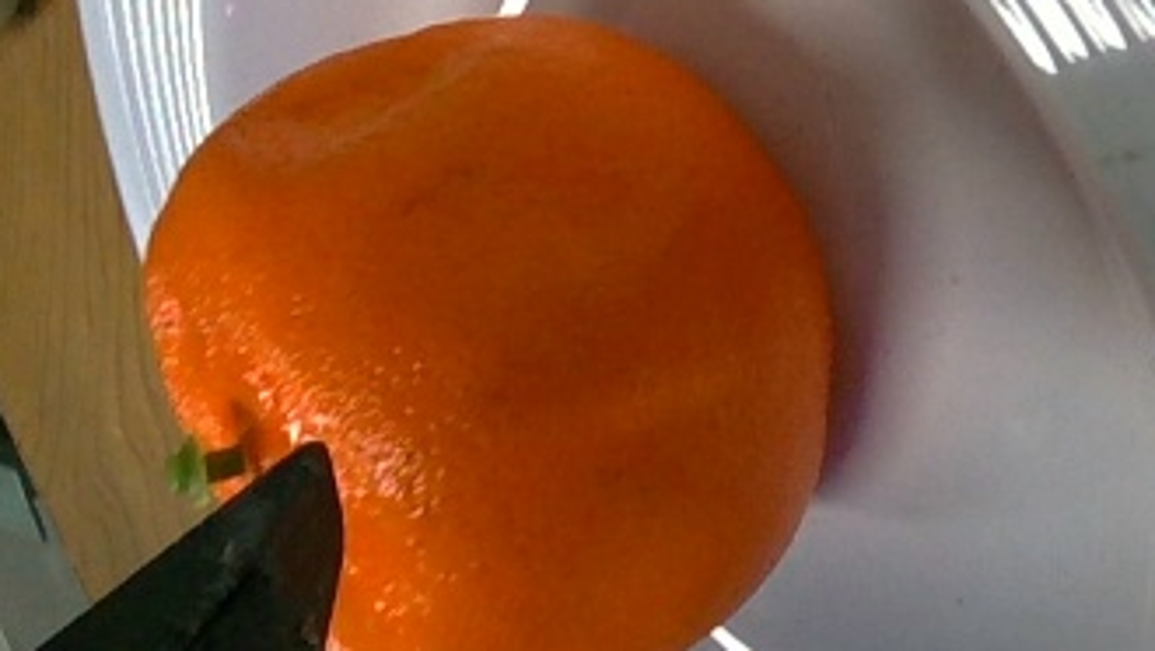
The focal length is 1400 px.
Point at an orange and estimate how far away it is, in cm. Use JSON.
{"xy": [481, 257], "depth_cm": 12.3}
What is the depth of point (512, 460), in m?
0.12
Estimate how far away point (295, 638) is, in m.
0.09
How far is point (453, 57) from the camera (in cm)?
14.0
